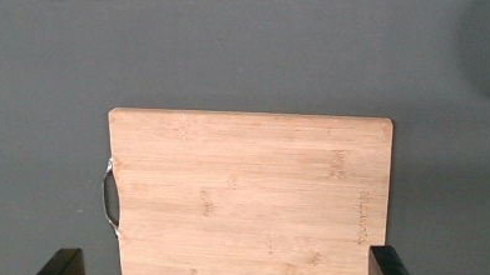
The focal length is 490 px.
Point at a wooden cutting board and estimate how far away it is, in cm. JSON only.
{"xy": [253, 205], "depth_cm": 57.9}
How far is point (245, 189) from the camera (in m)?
0.576
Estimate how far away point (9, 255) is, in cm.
66.0
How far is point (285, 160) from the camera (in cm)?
55.9
